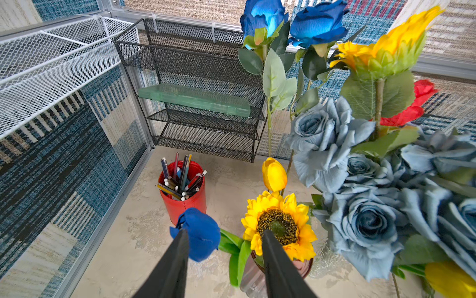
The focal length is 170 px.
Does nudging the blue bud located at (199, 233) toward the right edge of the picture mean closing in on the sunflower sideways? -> Yes.
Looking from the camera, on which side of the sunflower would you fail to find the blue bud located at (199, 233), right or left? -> Right.
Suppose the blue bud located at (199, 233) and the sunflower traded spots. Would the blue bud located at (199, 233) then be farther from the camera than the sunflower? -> Yes.
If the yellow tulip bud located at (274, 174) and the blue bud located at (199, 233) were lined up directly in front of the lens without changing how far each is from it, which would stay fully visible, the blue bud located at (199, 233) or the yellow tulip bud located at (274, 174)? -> The blue bud.
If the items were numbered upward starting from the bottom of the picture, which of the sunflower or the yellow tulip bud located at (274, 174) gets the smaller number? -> The sunflower.
